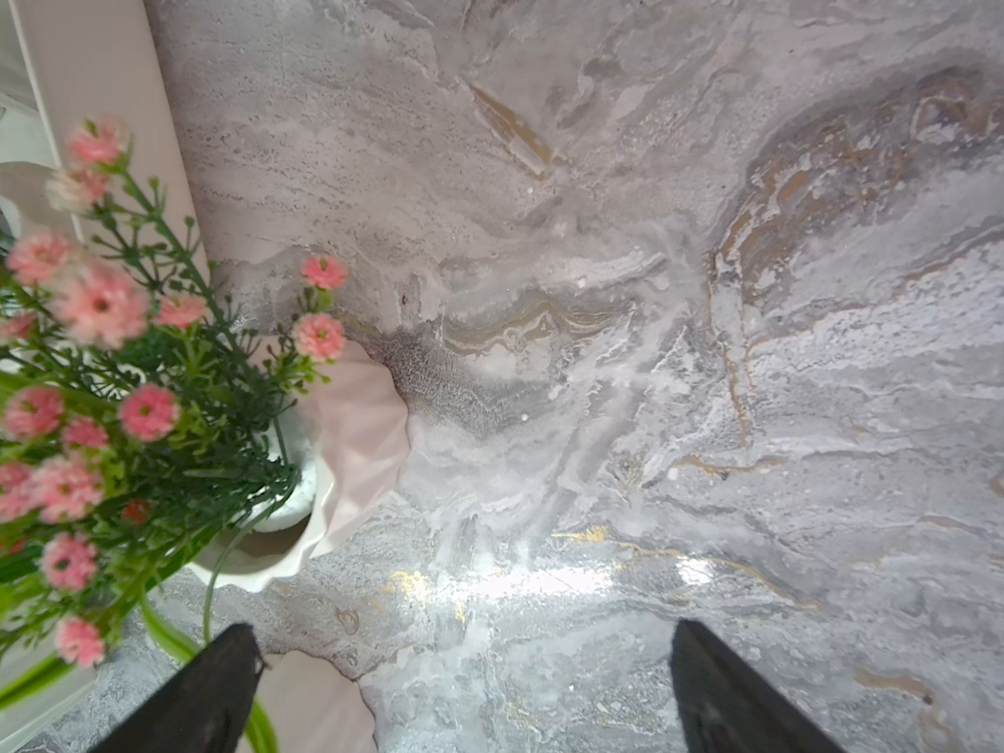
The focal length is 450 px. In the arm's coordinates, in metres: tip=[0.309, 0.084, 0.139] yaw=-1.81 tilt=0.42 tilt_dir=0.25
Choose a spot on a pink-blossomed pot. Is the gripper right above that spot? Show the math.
Pink-blossomed pot: pixel (343, 427)
Spot straight below the gripper: (514, 480)
Error right in the image: about -0.057 m
Error up in the image: about 0.032 m
Image right, in the arm's axes = (cos(yaw), sin(yaw)) = (cos(-1.81), sin(-1.81)) = (-0.237, -0.972)
Image up, in the arm's axes = (-sin(yaw), cos(yaw)) = (0.972, -0.237)
Move = error right * image right + error up * image up = -0.057 * (-0.237, -0.972) + 0.032 * (0.972, -0.237) = (0.045, 0.048) m
Target = tip + move = (0.309, 0.084) + (0.045, 0.048) = (0.354, 0.132) m
Distance to move = sqrt(0.045^2 + 0.048^2) = 0.066 m
Lined up (within 0.02 m)? 0.066 >= 0.02, so no
